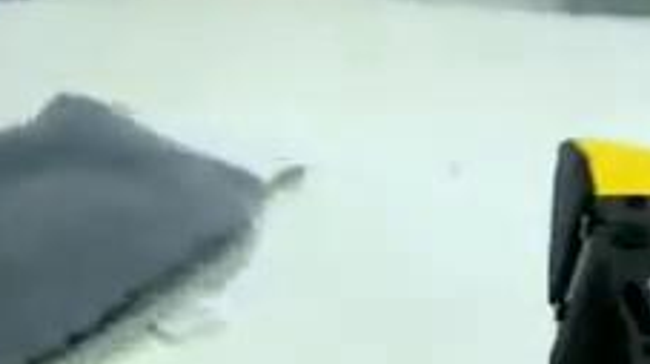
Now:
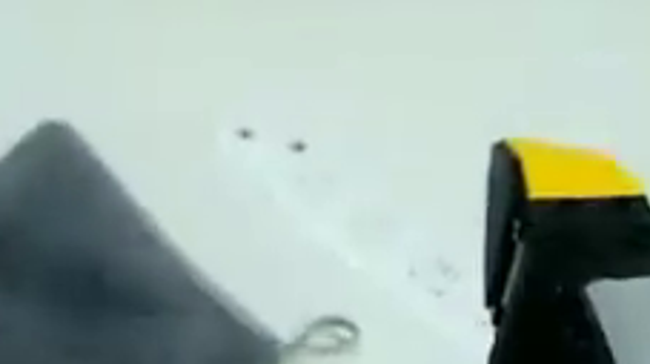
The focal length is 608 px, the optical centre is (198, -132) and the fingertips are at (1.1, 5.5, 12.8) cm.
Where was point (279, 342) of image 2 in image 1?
[261, 176]
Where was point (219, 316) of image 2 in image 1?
[216, 164]
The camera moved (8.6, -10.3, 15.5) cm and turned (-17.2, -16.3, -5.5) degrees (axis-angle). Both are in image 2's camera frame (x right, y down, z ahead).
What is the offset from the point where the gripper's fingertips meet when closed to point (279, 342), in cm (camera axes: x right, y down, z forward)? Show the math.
In image 1: (261, 176)
Lens distortion: too large to triangulate
Estimated depth ≈ 18.8 cm
Right of the camera ≈ 3.2 cm
Down from the camera ≈ 19.1 cm
Offset = (right, down, depth) - fingertips = (3.2, 19.1, 18.8) - (1.1, 5.5, 12.8) = (2.1, 13.6, 6.0) cm
Between the fingers? no
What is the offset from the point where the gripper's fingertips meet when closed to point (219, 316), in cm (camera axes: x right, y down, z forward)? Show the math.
In image 1: (216, 164)
Lens distortion: too large to triangulate
Estimated depth ≈ 19.5 cm
Right of the camera ≈ 0.8 cm
Down from the camera ≈ 17.9 cm
Offset = (right, down, depth) - fingertips = (0.8, 17.9, 19.5) - (1.1, 5.5, 12.8) = (-0.3, 12.4, 6.7) cm
Between the fingers? no
